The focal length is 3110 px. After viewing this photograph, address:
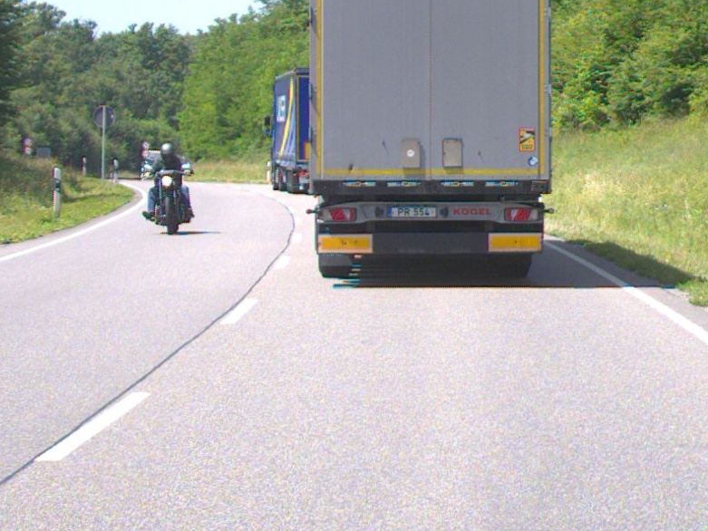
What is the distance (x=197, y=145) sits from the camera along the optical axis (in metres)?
55.6

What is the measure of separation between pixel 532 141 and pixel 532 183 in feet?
1.38

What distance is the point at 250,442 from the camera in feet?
52.1

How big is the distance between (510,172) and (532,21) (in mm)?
1562

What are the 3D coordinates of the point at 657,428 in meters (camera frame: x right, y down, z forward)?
(1.64, 0.87, 16.70)

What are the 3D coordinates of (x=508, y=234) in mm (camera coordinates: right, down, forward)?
(1635, -333, 32862)

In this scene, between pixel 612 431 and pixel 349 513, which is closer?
pixel 349 513

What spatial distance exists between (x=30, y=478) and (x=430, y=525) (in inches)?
99.1

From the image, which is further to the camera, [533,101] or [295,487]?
[533,101]

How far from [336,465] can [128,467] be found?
0.99 m

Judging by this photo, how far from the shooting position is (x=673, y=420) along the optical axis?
17193mm

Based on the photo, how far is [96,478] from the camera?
47.1 ft

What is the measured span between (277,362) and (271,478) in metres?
7.49

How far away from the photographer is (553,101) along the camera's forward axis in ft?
104

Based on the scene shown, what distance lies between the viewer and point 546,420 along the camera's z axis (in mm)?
17180

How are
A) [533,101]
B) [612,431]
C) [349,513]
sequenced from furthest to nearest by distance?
[533,101] → [612,431] → [349,513]

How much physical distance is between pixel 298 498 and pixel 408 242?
730 inches

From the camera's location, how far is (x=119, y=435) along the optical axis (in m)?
16.4

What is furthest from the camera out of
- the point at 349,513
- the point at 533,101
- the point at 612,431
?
the point at 533,101

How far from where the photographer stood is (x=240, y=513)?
42.7 feet

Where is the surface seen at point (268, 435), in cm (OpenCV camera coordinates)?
(-45, 90, 1659)

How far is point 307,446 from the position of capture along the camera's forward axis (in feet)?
52.0
